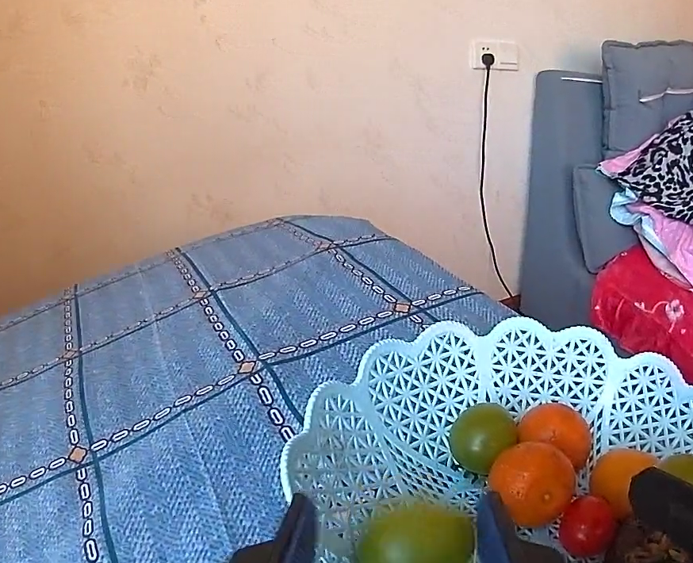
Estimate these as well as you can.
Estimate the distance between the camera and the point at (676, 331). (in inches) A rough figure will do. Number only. 41
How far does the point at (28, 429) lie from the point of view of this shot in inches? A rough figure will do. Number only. 11
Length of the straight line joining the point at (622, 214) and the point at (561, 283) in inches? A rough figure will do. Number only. 13
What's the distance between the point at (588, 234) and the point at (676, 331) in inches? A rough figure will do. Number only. 16
